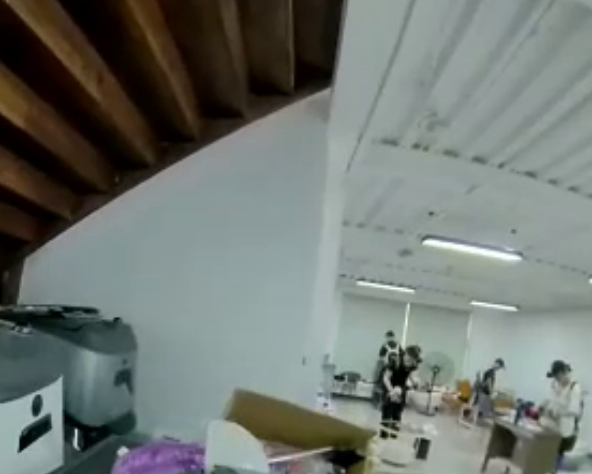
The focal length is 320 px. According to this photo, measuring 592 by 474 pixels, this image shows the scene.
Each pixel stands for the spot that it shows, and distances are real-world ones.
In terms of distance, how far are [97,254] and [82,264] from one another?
0.371 ft

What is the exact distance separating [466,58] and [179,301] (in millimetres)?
1956

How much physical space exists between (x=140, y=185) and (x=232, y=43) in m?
0.878

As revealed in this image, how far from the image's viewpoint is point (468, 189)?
8.565 feet

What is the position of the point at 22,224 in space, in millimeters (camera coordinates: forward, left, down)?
(1374, 1451, -142)

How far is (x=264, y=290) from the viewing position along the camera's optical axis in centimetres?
163.2

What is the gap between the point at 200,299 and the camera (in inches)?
61.96

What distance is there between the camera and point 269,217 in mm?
1723

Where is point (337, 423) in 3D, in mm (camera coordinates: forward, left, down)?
(1064, -179, 657)

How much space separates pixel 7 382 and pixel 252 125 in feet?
5.555

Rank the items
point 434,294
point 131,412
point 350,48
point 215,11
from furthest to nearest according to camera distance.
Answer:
1. point 434,294
2. point 350,48
3. point 131,412
4. point 215,11

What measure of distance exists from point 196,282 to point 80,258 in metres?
0.699

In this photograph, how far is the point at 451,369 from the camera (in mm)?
5037

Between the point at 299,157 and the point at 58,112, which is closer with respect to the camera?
the point at 58,112

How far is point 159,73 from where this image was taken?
1172mm

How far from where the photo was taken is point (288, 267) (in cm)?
167.9

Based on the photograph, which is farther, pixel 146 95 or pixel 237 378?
pixel 237 378

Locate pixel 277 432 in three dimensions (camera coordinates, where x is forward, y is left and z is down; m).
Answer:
(1.057, 0.039, 0.709)

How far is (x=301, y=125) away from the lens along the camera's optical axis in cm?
187.2

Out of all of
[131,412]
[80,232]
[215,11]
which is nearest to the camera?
[215,11]

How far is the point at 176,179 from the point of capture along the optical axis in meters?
1.694

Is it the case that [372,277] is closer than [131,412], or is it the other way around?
[131,412]

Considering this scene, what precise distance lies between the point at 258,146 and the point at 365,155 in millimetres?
977
